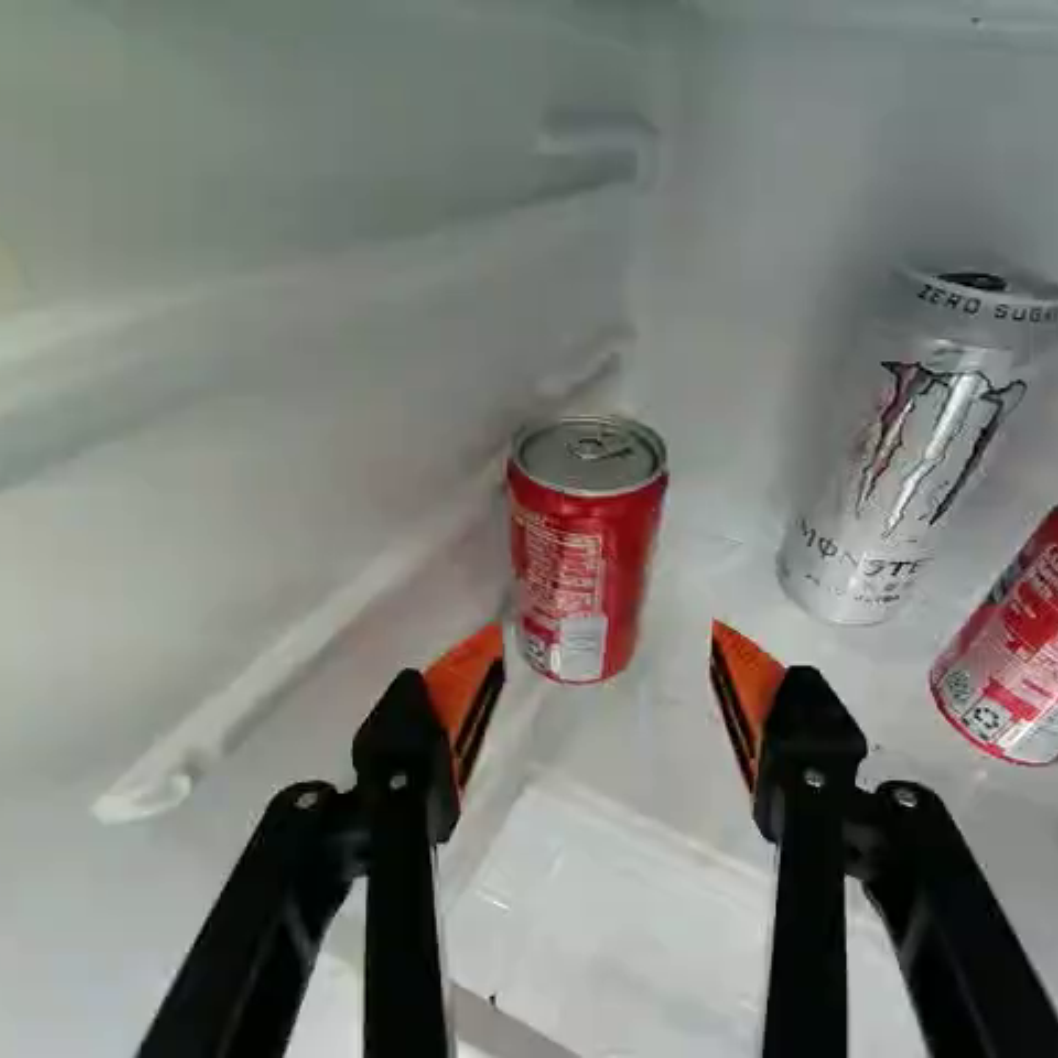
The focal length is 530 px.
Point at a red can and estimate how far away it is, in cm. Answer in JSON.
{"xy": [587, 554], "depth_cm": 17.7}
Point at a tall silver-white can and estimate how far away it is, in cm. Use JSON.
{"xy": [924, 452], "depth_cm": 19.5}
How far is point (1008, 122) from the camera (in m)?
0.189
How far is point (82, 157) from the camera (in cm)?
7.2
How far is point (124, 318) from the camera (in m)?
0.083
